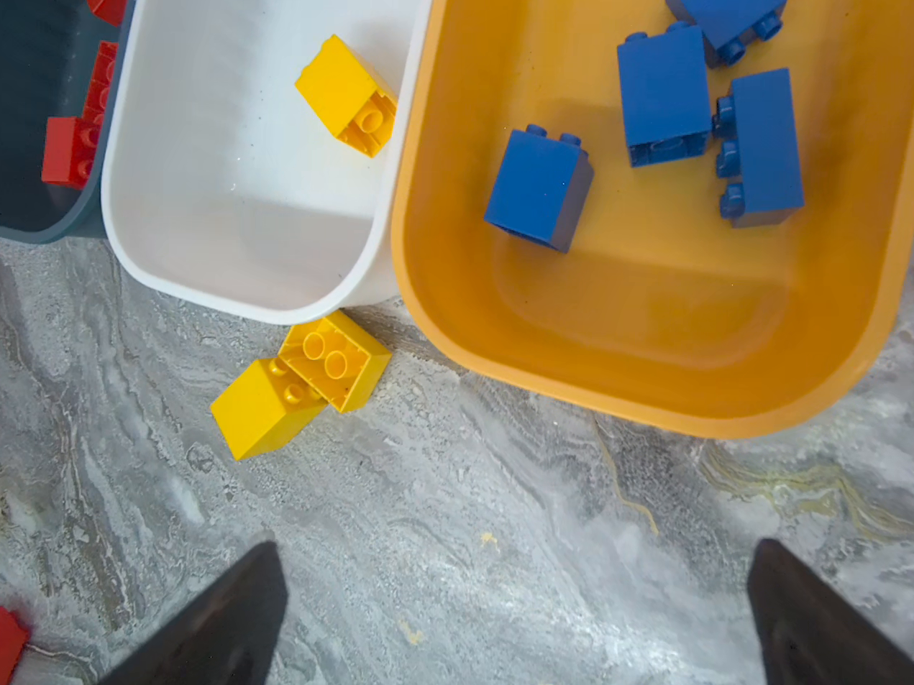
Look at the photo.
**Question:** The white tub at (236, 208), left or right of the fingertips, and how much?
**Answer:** From here, 161 millimeters to the left.

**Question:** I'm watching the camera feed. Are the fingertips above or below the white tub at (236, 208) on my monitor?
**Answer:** In the frame, the fingertips are below the white tub at (236, 208).

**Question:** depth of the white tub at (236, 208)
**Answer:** 288 millimeters.

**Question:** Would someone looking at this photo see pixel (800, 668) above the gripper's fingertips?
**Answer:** No.

